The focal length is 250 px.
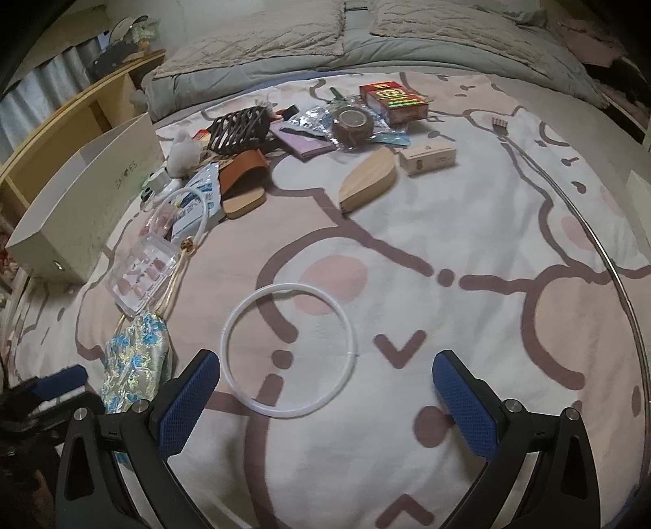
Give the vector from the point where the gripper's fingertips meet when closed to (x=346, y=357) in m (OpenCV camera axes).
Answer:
(0.009, 0.005, 0.002)

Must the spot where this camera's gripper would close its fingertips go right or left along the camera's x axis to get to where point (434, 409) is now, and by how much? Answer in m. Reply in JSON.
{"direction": "right", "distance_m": 0.053}

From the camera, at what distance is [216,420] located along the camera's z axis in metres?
0.118

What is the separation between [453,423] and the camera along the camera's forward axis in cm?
9.9

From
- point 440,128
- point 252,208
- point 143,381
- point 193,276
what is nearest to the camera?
point 143,381

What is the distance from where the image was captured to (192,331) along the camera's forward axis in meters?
0.154

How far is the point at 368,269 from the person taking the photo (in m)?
0.160

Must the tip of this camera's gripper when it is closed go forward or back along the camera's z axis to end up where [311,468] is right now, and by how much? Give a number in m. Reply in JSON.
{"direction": "back", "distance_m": 0.030}

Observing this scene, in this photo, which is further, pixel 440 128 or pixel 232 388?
pixel 440 128

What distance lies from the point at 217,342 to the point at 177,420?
8.5 cm

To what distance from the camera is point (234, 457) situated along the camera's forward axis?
10.4cm

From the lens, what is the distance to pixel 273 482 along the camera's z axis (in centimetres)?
9.5

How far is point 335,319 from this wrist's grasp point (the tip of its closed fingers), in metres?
0.021

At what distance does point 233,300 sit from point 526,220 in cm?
23.9

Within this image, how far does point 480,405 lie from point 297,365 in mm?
97

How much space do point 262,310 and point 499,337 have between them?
146mm

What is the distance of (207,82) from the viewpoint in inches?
22.04

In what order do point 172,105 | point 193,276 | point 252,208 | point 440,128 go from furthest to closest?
1. point 172,105
2. point 440,128
3. point 252,208
4. point 193,276

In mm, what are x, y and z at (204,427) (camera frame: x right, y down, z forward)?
(-72, 86, 116)

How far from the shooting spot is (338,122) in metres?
0.225

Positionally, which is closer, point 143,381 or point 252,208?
point 143,381

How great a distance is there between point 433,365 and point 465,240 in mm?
97

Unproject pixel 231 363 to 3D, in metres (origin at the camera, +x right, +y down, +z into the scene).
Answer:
(-0.058, 0.050, 0.139)

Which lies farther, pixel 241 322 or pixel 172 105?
pixel 172 105

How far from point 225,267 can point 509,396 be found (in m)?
0.206

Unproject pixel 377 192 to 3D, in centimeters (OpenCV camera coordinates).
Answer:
(4.0, -7.1, 19.2)

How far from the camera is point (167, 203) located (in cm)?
22.9
